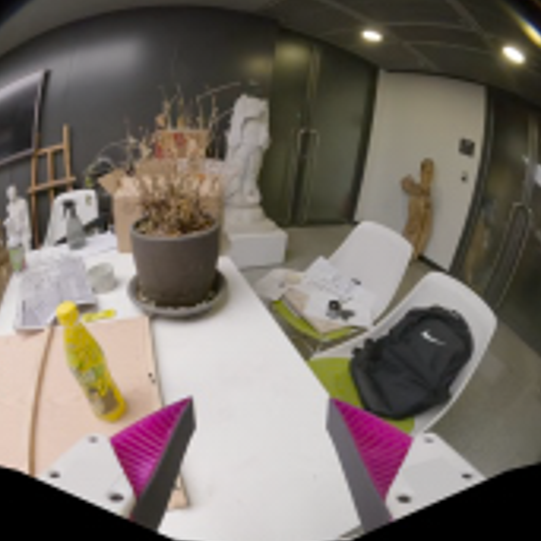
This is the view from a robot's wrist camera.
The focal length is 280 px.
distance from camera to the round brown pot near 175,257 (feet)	1.9
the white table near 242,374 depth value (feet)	1.7
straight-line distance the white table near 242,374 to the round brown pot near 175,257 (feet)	0.9
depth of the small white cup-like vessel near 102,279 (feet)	2.2
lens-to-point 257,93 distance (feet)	8.0
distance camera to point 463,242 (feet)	8.8
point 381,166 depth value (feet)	11.7
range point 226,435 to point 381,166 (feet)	13.1
